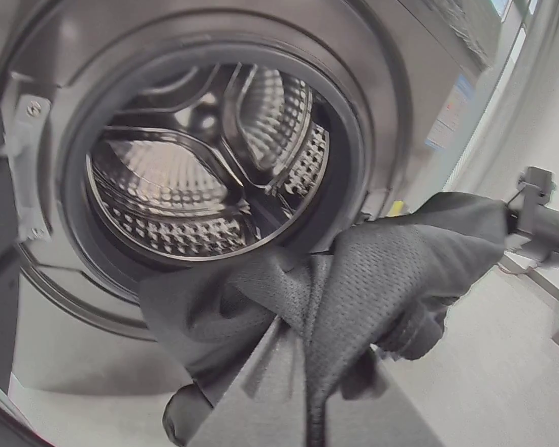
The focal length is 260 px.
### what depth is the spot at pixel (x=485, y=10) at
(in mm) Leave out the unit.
199

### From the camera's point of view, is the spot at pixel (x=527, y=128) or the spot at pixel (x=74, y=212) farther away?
spot at pixel (x=527, y=128)

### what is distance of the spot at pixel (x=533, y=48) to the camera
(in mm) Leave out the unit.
1133

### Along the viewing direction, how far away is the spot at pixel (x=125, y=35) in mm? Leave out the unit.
136

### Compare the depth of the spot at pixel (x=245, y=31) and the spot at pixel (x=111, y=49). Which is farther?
spot at pixel (x=245, y=31)

